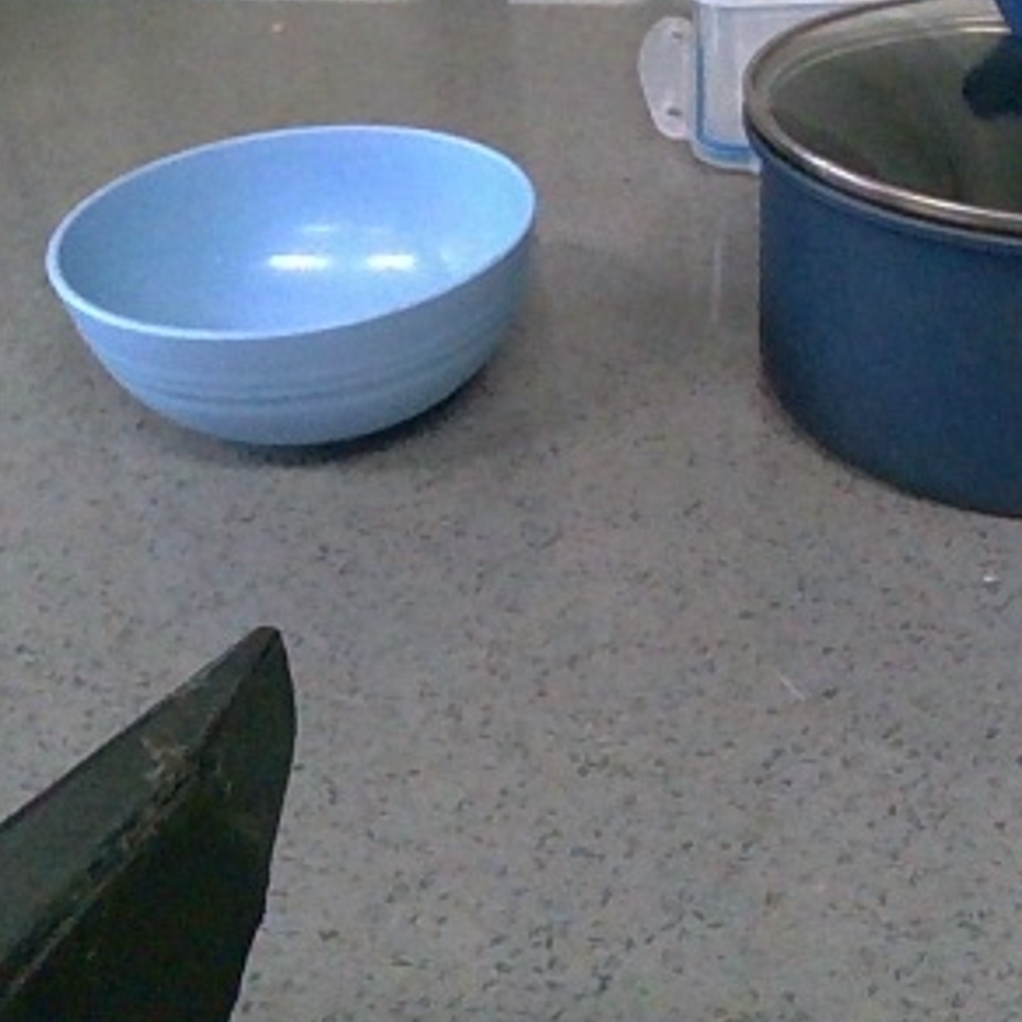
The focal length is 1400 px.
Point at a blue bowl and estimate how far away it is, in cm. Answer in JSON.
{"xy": [288, 285], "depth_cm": 44.8}
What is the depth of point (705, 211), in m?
0.531
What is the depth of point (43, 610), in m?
0.339
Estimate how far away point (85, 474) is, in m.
0.387
